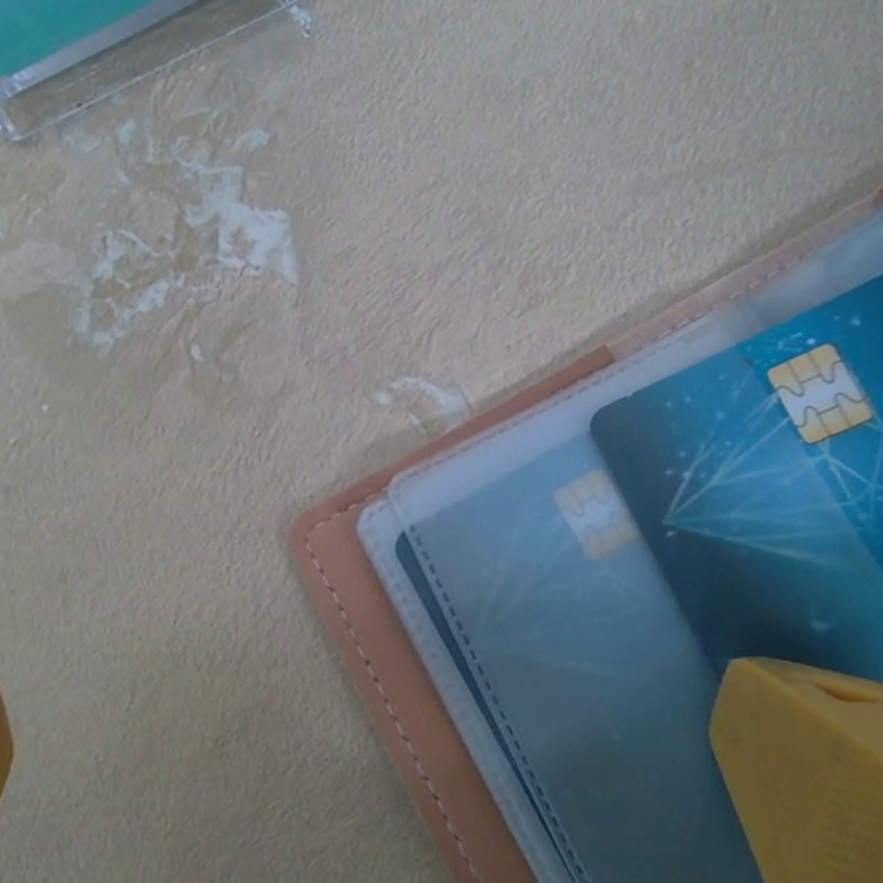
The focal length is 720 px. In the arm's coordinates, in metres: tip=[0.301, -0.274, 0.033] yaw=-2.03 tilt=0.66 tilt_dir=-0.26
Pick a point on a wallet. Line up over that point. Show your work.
Wallet: pixel (475, 795)
Going straight down, the gripper lands at: (368, 681)
Gap right in the picture: about 0.016 m
Gap up in the picture: about -0.016 m
Picture right, in the arm's axes = (cos(yaw), sin(yaw)) = (cos(-2.03), sin(-2.03)) = (-0.443, -0.896)
Picture up, in the arm's axes = (-sin(yaw), cos(yaw)) = (0.896, -0.443)
Move = gap right * picture right + gap up * picture up = 0.016 * (-0.443, -0.896) + (-0.016) * (0.896, -0.443) = (-0.021, -0.007) m
Target = tip + move = (0.301, -0.274) + (-0.021, -0.007) = (0.280, -0.281) m
Distance to move = sqrt((-0.021)^2 + (-0.007)^2) = 0.022 m
Already lined up (within 0.02 m)? 0.022 >= 0.02, so no
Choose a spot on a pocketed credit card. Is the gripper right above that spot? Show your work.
Pocketed credit card: pixel (779, 468)
Going straight down, the gripper lands at: (368, 681)
Gap right in the picture: about 0.056 m
Gap up in the picture: about 0.030 m
Picture right, in the arm's axes = (cos(yaw), sin(yaw)) = (cos(-2.03), sin(-2.03)) = (-0.443, -0.896)
Picture up, in the arm's axes = (-sin(yaw), cos(yaw)) = (0.896, -0.443)
Move = gap right * picture right + gap up * picture up = 0.056 * (-0.443, -0.896) + 0.030 * (0.896, -0.443) = (0.002, -0.063) m
Target = tip + move = (0.301, -0.274) + (0.002, -0.063) = (0.303, -0.337) m
Distance to move = sqrt(0.002^2 + (-0.063)^2) = 0.063 m
Lined up (within 0.02 m)? 0.063 >= 0.02, so no
